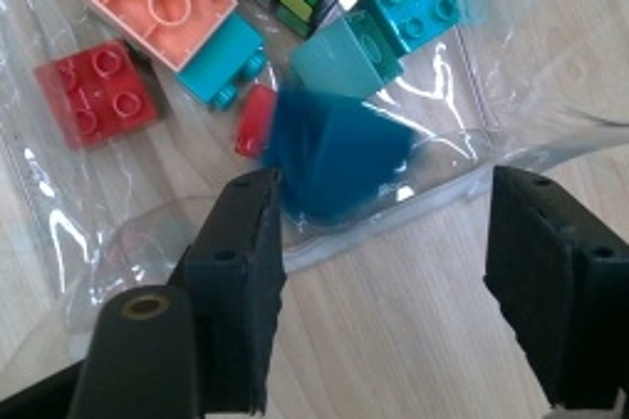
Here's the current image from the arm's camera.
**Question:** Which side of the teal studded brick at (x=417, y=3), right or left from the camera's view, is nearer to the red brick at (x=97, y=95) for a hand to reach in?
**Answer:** left

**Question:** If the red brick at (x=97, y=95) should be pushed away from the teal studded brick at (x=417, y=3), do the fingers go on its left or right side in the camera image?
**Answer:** right

